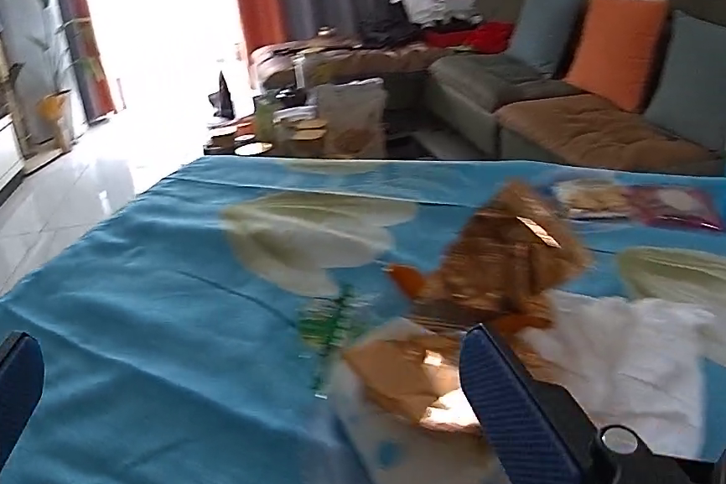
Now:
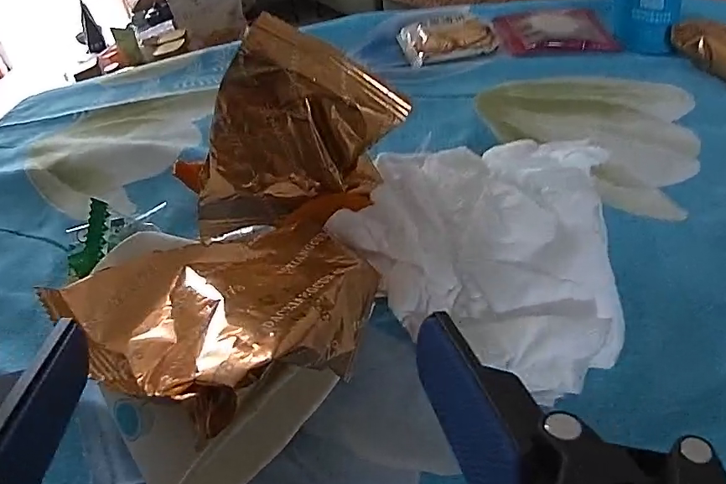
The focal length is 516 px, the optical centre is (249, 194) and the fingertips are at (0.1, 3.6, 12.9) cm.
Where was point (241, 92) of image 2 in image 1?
[478, 226]
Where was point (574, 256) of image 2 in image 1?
[681, 383]
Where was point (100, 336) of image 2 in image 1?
[384, 388]
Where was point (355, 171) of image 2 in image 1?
[531, 299]
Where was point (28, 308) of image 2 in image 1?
[239, 354]
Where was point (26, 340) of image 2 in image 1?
[238, 380]
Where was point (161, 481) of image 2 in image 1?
out of view
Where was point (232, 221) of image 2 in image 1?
[444, 321]
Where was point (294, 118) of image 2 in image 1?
[509, 253]
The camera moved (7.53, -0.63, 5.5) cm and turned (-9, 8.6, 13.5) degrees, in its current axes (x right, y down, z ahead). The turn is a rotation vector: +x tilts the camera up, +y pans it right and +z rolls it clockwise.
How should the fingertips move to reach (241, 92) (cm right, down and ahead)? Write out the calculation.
In image 1: (478, 226)
Lens distortion: too large to triangulate
Estimated depth ≈ 18.5 cm
Right of the camera = (x − centre x) × depth ÷ focal length = (241 − 249) × 18.5 ÷ 516 = -0.3 cm
Down from the camera = (y − centre y) × depth ÷ focal length = (92 − 194) × 18.5 ÷ 516 = -3.7 cm
Offset = (right, down, depth) − fingertips = (-0.3, -3.7, 18.5) − (0.1, 3.6, 12.9) = (-0.4, -7.3, 5.6) cm
Between the fingers? no
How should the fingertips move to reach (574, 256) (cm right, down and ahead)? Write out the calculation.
In image 1: (681, 383)
Lens distortion: too large to triangulate
Estimated depth ≈ 13.1 cm
Right of the camera ≈ 9.7 cm
Down from the camera ≈ 1.9 cm
Offset = (right, down, depth) − fingertips = (9.7, 1.9, 13.1) − (0.1, 3.6, 12.9) = (9.6, -1.7, 0.2) cm
Between the fingers? no
